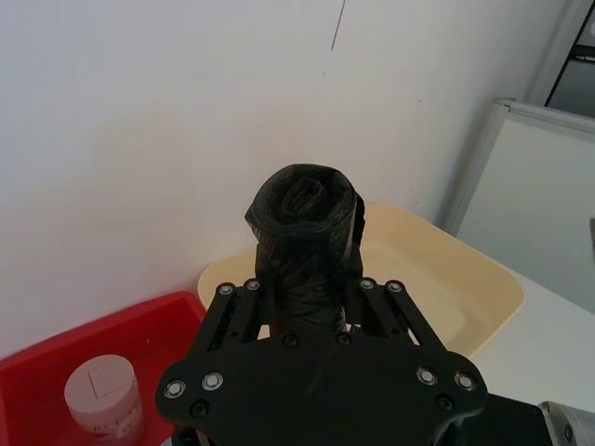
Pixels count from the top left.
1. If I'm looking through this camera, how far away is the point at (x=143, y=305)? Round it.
about 38 centimeters
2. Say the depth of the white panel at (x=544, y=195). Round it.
about 69 centimeters
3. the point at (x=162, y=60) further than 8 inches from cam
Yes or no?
yes
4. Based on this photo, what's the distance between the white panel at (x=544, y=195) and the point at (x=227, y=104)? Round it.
about 64 centimeters
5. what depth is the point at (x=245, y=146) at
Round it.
about 39 centimeters
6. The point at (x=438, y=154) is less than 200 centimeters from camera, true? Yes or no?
yes
